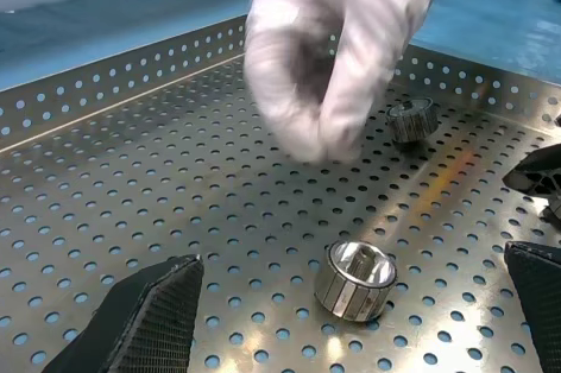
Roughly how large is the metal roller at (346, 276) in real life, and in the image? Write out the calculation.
Actual size ≈ 3.3 cm
Endpoints: (322, 266), (388, 295)
Size in pixels = √((388 - 322)² + (295 - 266)²) = 72 px
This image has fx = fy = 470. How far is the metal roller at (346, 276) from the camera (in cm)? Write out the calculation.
Depth = focal length × actual size / size in pixels = 470 × 3.3 / 72 = 21.5 cm
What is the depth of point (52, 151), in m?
0.32
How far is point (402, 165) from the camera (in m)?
0.33
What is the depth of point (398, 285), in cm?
23.8
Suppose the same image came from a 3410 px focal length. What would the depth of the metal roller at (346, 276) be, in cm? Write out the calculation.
Depth = focal length × actual size / size in pixels = 3410 × 3.3 / 72 = 156.3 cm
